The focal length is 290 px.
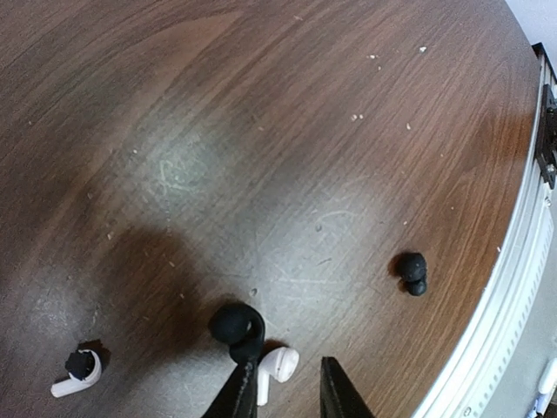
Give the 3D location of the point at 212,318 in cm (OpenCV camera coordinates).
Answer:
(-3.1, 4.3, 11.7)

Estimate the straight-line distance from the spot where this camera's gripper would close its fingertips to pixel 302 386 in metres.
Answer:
0.06

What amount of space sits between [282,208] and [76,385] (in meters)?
0.12

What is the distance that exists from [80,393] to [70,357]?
0.87 inches

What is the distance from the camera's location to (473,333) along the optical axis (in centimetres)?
20.3

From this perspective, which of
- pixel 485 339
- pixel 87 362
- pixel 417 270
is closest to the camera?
pixel 87 362

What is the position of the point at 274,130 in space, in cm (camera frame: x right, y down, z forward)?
(-0.5, -4.1, 13.3)

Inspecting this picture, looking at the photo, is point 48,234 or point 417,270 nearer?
point 48,234

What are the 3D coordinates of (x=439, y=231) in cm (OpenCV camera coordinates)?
(10.3, 0.9, 17.9)

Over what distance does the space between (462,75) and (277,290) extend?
23.4 centimetres

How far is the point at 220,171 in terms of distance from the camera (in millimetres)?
122

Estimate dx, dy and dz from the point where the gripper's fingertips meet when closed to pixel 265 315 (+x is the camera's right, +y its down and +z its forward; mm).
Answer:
(-10, -8, 36)

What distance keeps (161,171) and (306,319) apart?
9.6 cm

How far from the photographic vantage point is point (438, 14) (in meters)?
0.20

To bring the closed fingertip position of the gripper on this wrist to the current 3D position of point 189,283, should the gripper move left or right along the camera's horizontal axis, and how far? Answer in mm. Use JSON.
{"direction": "left", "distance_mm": 42}

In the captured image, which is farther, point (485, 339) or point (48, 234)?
point (485, 339)

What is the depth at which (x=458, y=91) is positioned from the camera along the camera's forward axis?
197mm

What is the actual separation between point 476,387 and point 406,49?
0.987 ft

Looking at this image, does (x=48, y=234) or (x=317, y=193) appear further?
(x=317, y=193)

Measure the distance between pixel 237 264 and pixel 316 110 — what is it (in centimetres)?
8.5

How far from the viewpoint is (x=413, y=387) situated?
0.17 meters

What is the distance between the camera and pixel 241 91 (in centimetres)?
12.6

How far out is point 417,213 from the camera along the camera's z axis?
0.17 meters

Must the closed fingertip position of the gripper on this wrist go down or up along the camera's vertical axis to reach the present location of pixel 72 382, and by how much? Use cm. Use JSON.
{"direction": "down", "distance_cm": 1.7}

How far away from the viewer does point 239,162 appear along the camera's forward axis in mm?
126

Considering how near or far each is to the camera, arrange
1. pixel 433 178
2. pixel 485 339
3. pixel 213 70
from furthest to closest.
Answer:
pixel 485 339
pixel 433 178
pixel 213 70

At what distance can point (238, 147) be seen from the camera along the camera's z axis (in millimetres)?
125
